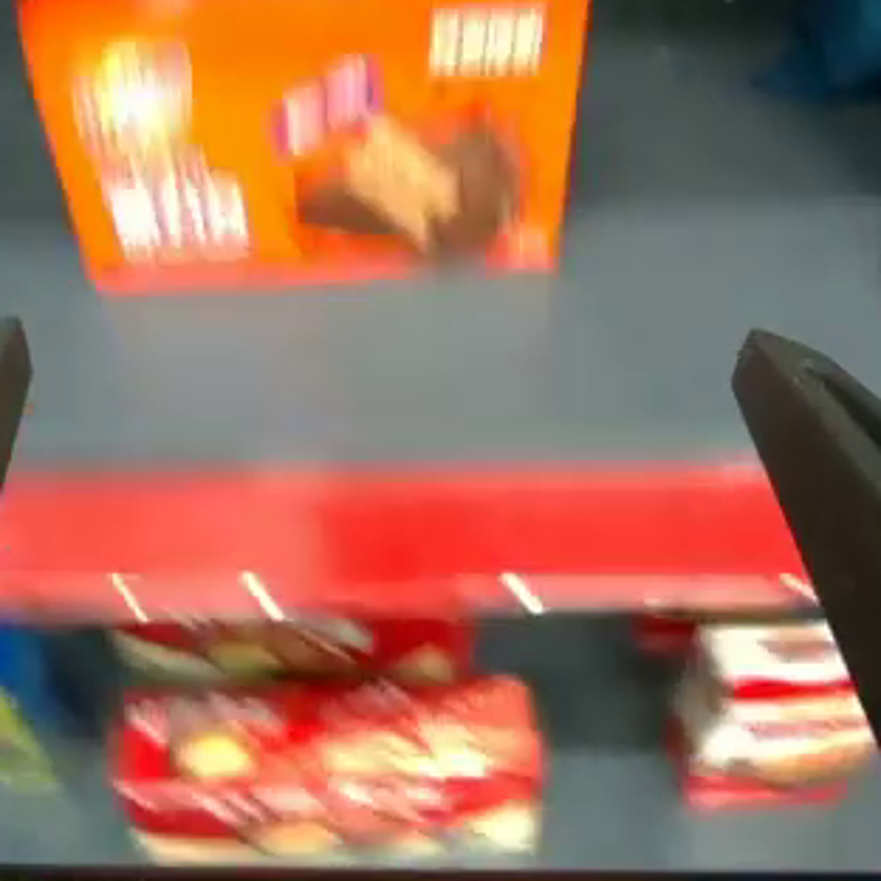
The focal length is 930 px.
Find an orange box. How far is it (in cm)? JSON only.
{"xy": [312, 114], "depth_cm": 29.1}
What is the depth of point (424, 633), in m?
0.558
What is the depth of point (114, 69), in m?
0.283
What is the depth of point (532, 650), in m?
0.610
